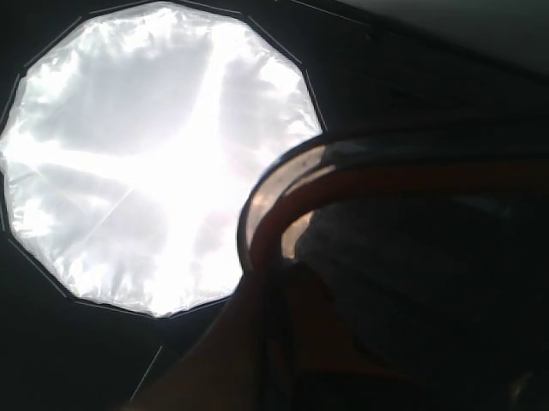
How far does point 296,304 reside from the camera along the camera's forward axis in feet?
0.315

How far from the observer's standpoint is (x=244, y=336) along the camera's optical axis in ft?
0.272

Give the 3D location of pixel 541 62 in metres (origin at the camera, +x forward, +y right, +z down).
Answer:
(0.852, 0.537, -0.251)

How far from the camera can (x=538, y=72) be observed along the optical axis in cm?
87.8

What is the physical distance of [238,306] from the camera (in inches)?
3.69

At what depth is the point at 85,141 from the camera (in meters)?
1.003

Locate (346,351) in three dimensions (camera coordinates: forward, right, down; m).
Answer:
(0.076, 0.013, 0.029)

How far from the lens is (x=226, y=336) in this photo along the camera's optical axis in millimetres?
82

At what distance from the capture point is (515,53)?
867 millimetres

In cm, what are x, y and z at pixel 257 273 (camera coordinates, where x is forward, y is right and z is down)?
(10.8, -0.4, 2.2)

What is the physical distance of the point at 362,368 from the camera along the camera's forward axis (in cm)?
7.0

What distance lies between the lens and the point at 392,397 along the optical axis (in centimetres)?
6.1
